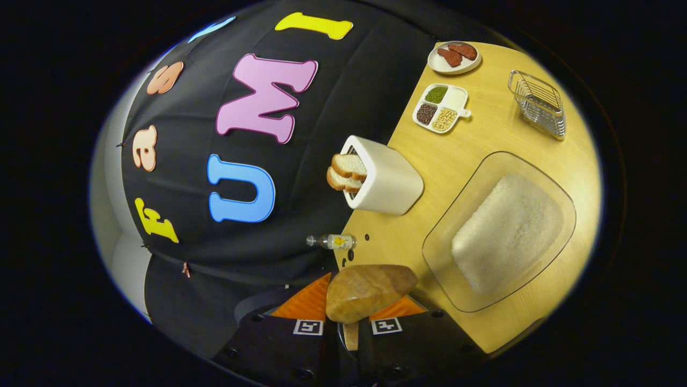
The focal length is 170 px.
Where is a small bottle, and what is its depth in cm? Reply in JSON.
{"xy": [333, 241], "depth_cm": 58.3}
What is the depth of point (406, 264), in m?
0.408
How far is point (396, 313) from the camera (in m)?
0.072
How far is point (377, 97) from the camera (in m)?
0.530
